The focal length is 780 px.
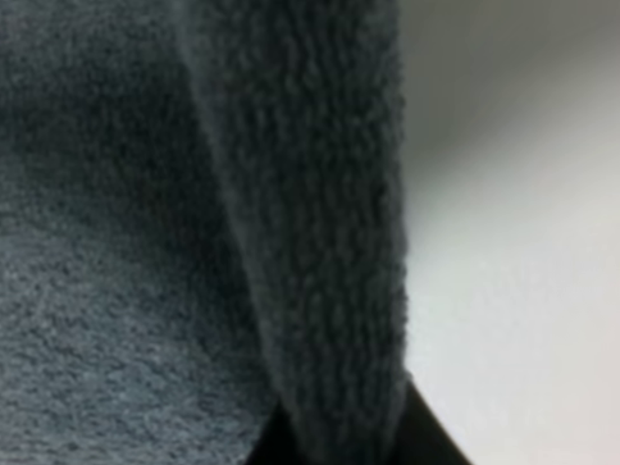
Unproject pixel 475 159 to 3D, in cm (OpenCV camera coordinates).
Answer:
(3.3, -1.5, 15.8)

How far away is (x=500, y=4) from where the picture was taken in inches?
5.87

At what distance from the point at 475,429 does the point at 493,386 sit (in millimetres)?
11

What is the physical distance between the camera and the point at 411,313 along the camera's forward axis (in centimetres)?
16.7

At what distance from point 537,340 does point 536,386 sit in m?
0.011

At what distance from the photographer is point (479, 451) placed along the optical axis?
177 mm

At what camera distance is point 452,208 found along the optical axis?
0.526 feet

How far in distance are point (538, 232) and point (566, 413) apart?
43 mm

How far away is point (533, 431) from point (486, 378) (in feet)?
0.057

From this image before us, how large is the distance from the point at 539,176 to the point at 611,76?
23 mm

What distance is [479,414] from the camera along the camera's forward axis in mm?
175

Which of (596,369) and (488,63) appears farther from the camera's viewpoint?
(596,369)

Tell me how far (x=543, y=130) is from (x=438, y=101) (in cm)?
2.2

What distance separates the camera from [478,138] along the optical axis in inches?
6.16

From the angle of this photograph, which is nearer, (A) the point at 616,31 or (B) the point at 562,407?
(A) the point at 616,31

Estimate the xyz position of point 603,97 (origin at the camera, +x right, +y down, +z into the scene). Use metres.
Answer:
(0.058, -0.026, 0.155)

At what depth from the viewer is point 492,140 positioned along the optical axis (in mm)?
157

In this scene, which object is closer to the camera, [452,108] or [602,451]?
[452,108]

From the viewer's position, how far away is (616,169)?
0.524 feet

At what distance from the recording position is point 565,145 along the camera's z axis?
158 millimetres

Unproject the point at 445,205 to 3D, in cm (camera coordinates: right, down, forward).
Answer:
(2.8, -0.6, 16.0)
